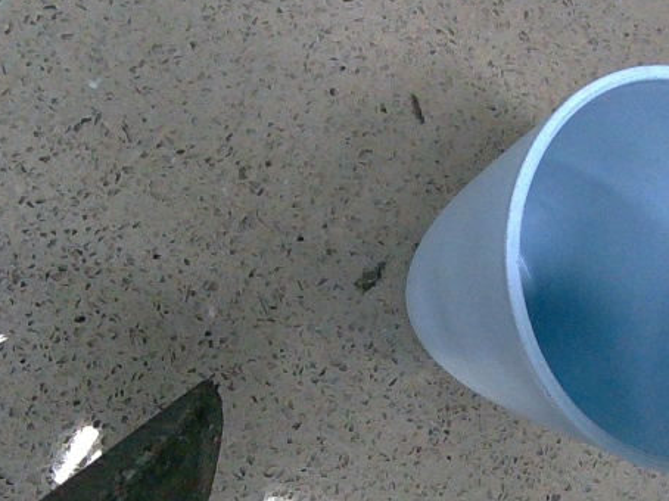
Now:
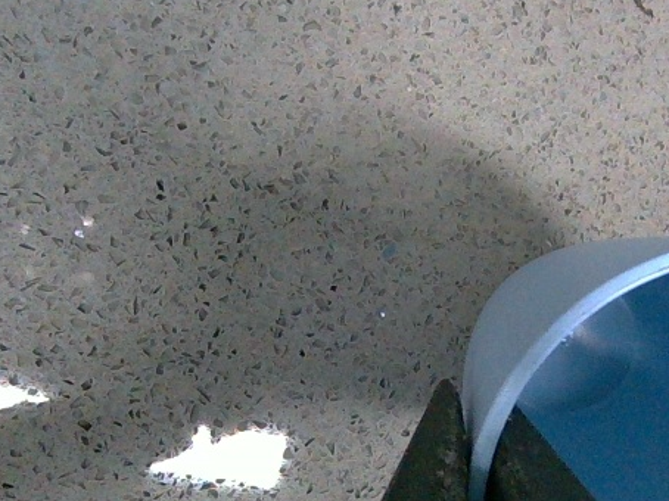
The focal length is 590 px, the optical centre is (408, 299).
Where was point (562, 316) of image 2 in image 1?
moved
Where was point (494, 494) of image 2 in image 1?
on the gripper
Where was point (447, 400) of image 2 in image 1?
on the gripper
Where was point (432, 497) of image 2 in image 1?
on the gripper
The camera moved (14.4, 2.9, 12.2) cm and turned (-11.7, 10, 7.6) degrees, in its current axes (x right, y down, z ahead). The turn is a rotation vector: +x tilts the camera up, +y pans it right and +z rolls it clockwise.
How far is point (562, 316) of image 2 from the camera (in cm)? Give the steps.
In image 1: it moved, so can't triangulate
Depth by eye ≈ 7.6 cm
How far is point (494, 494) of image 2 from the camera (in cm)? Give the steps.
In image 1: it moves with the camera, so can't triangulate
Depth by eye ≈ 8.1 cm
